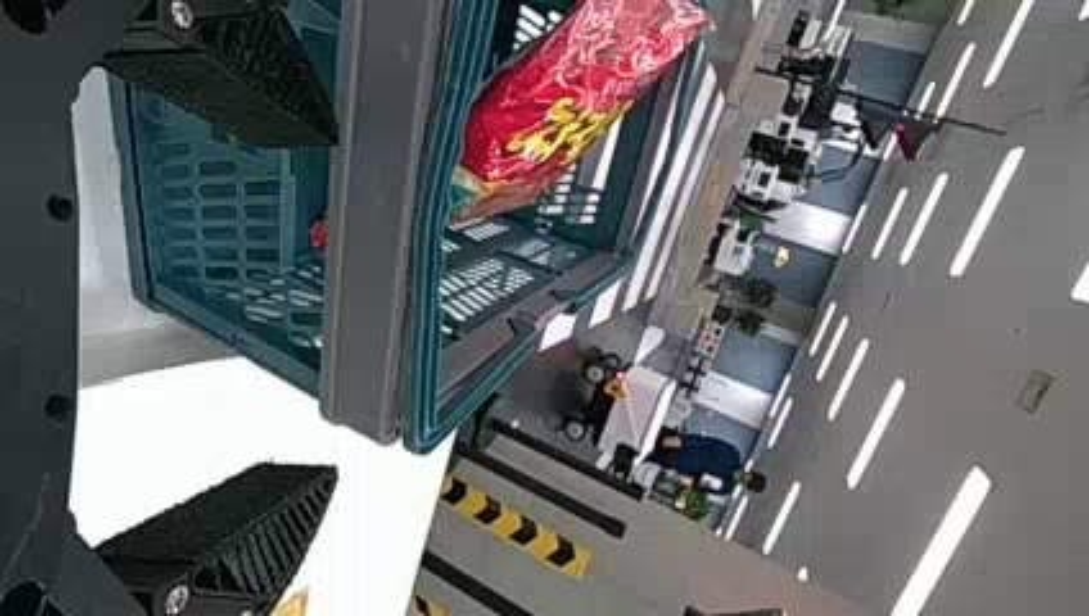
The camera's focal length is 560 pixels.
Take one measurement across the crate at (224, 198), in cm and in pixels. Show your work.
Actual span ≈ 31.1 cm
Opposite edges: (116, 124), (623, 274)
Span in pixels = √((623 - 116)² + (274 - 124)²) = 529 px
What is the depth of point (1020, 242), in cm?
427.5
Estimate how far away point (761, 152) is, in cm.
848.9
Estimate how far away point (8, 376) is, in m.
0.111
